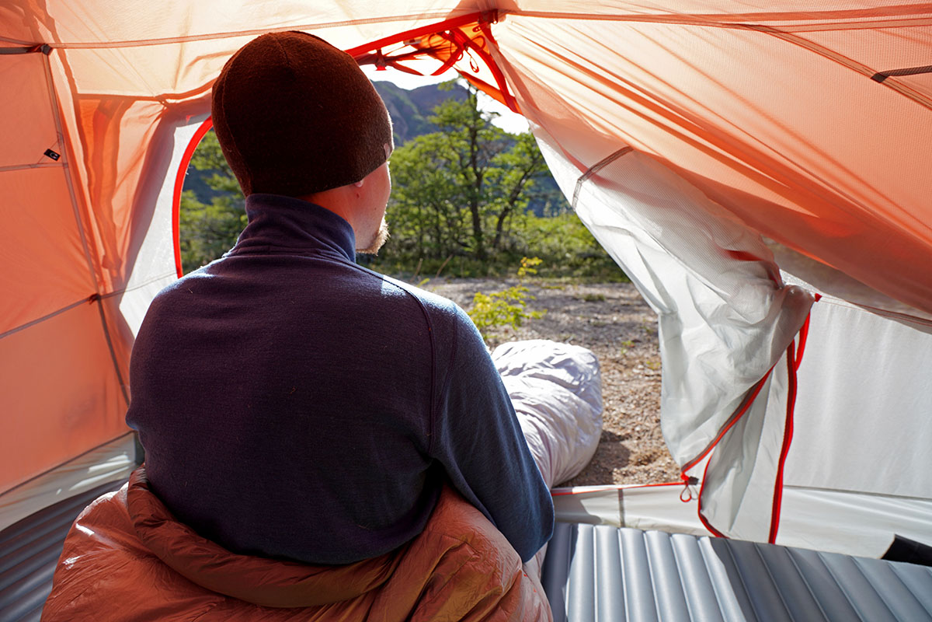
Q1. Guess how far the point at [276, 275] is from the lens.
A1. From where the picture was taken, the point at [276, 275] is about 83.5 centimetres away.

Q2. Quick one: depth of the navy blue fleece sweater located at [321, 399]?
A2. The range from the camera to the navy blue fleece sweater located at [321, 399] is 78.9 centimetres.

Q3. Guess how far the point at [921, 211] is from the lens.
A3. Measured from the camera, the point at [921, 211] is 111.3 centimetres away.

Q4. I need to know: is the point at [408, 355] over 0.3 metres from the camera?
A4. Yes

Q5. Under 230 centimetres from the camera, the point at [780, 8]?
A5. Yes

